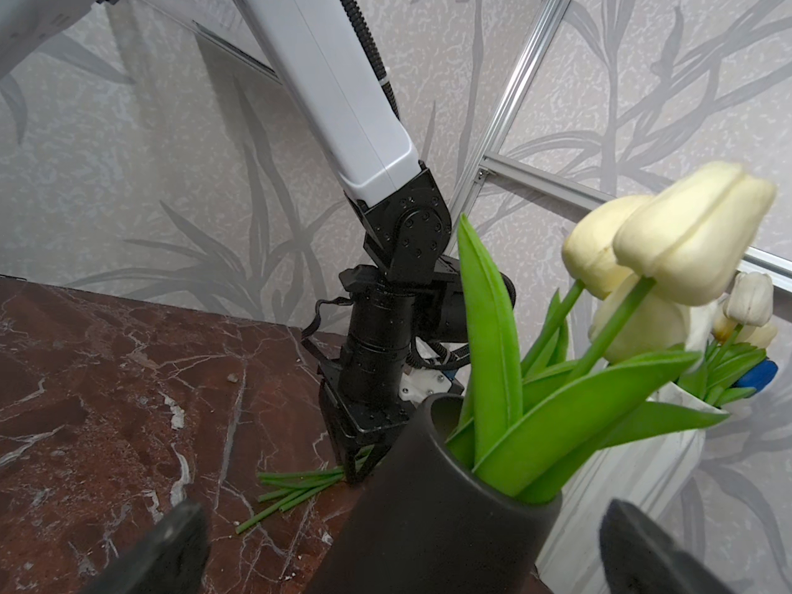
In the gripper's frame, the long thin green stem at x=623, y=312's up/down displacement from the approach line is 0.9 cm up.
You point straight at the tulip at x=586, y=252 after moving 8.1 cm right and 1.8 cm up.
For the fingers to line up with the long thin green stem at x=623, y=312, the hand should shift 8.4 cm right.
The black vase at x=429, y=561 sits 9.0 cm from the gripper's fingertips.
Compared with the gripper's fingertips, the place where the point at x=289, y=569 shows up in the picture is lower.
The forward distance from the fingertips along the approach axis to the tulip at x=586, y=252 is 10.0 cm.
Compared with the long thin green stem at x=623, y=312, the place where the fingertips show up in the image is lower.
